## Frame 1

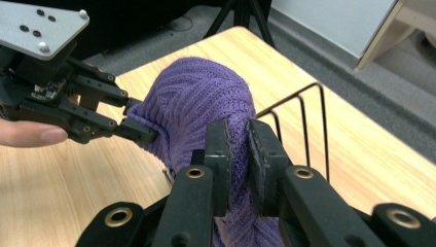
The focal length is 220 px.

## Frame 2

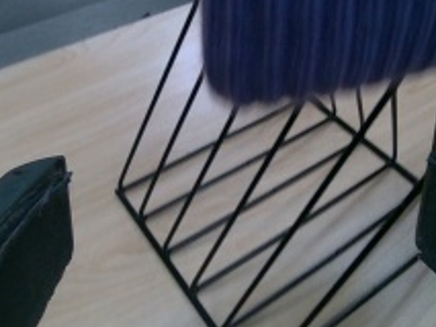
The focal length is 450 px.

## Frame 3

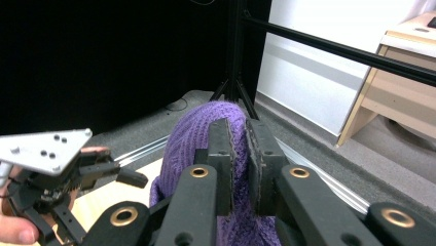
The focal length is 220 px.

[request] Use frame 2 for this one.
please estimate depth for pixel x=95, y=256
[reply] approx. 28.6 centimetres
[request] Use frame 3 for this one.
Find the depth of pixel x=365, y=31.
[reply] approx. 106.3 centimetres
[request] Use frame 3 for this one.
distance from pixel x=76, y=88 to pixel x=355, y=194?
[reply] approx. 156.2 centimetres
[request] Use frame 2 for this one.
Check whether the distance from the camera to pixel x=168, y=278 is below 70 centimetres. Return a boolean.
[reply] true
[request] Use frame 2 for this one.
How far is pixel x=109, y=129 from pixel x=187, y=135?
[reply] approx. 6.4 centimetres
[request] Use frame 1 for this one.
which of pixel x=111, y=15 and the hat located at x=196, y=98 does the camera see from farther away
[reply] pixel x=111, y=15
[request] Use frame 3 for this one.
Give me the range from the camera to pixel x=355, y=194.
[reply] approx. 115.5 centimetres
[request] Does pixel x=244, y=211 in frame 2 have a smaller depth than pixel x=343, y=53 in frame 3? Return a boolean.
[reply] true
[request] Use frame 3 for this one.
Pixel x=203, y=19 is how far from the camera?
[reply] approx. 143.2 centimetres
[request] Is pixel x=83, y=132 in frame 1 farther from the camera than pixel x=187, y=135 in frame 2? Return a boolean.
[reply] false
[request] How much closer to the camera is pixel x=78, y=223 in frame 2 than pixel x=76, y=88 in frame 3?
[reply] 86.9 centimetres
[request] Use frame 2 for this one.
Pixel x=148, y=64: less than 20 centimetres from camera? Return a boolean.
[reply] false
